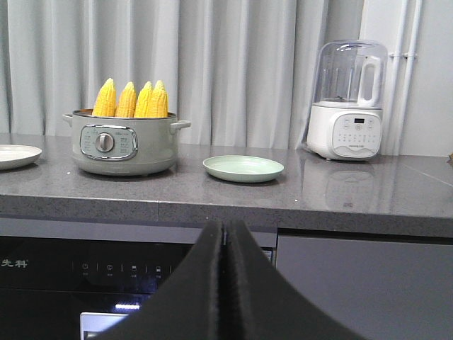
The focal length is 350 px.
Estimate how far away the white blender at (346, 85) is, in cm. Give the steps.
Real size ~ 36.1 cm
Edges: (342, 160), (350, 40)
Size in pixels = sqrt((350 - 342)**2 + (160 - 40)**2) = 120 px
Depth = focal length * real size / size in pixels = 350 * 36.1 / 120 = 105.3 cm
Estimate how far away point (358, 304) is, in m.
0.697
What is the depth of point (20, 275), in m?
0.686
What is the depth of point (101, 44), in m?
1.201
